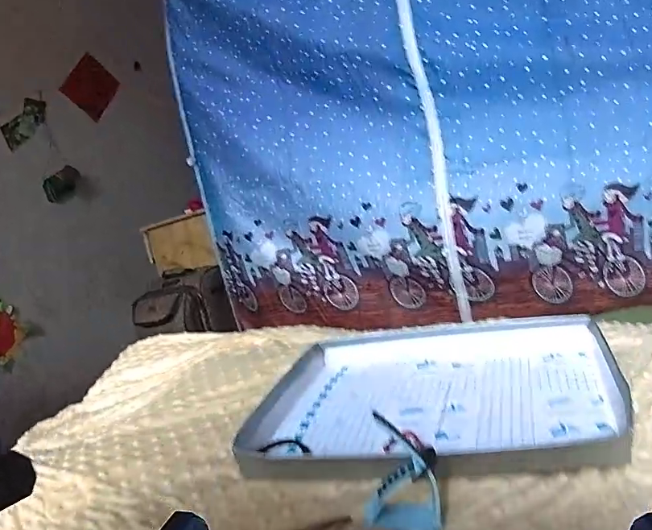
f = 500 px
camera depth of the surface at (144, 72) ... 2865 millimetres
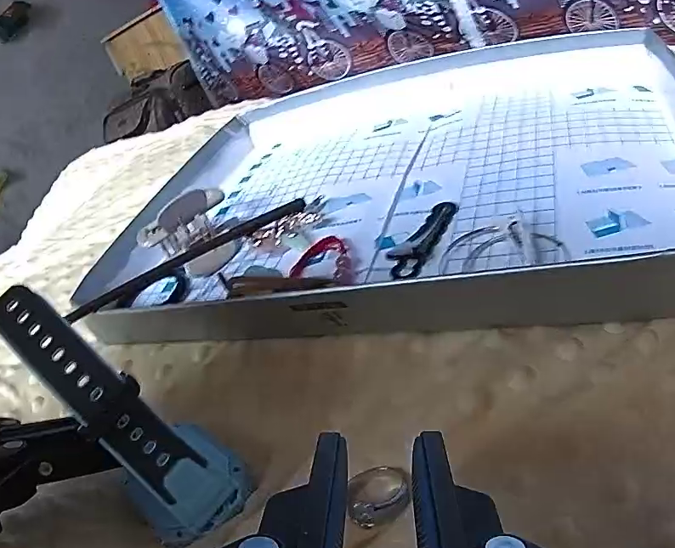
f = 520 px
camera depth of the surface at (94, 101) ... 2243 millimetres
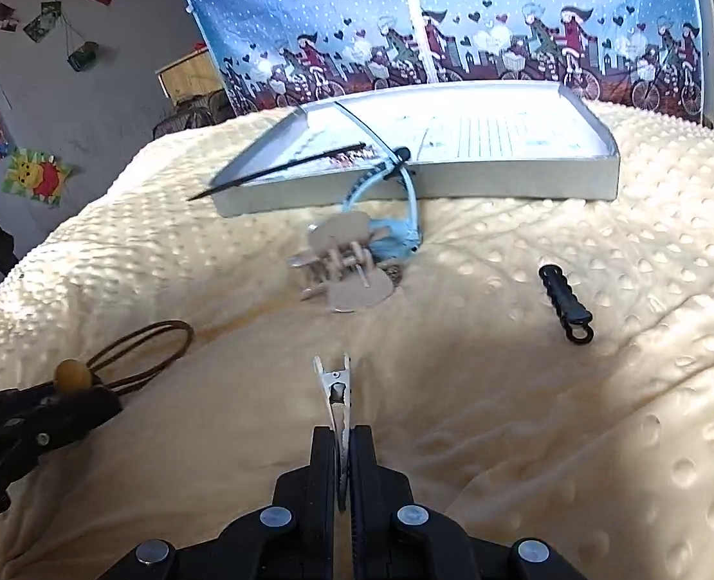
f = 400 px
camera depth of the surface at (51, 532) ... 106 millimetres
